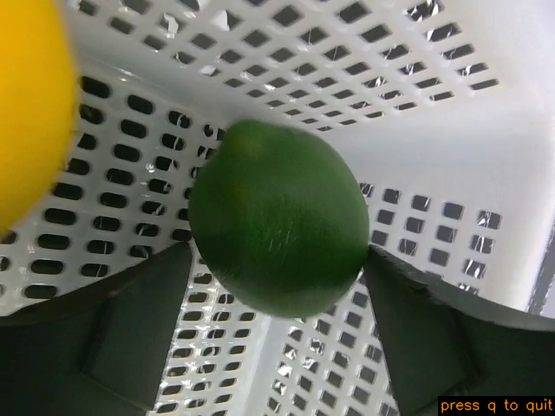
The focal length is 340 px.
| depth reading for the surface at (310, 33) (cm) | 10.4 |
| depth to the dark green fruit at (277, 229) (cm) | 10.5 |
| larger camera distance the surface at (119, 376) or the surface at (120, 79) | surface at (120, 79) |
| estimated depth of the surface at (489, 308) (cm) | 7.9 |
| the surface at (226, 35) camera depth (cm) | 10.9 |
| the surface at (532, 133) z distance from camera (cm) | 12.1 |
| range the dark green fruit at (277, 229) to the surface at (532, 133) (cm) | 9.9 |
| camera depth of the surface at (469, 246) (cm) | 13.4 |
